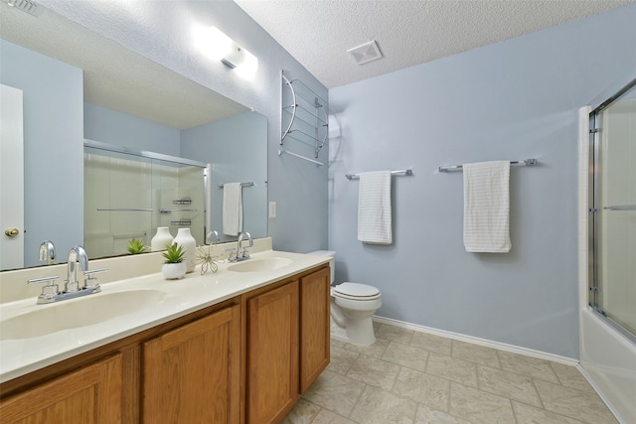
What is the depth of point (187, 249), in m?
1.167
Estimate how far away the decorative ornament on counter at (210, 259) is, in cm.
130.6
